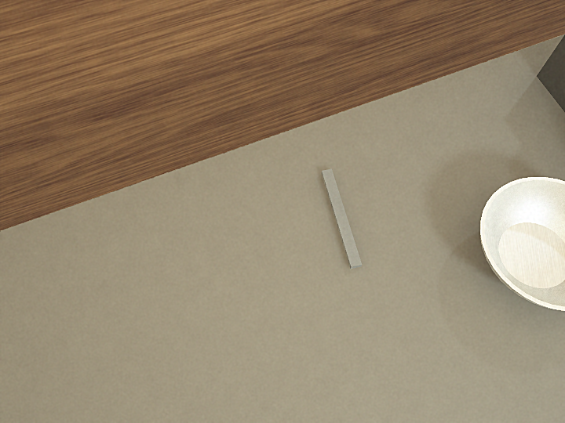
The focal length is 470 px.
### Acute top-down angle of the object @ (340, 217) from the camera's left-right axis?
about 77 deg

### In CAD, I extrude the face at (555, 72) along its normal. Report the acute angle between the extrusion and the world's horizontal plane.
about 0 deg

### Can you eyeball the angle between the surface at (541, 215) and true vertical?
about 51 deg

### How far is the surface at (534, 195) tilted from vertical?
about 32 deg

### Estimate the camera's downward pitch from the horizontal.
about 64 deg

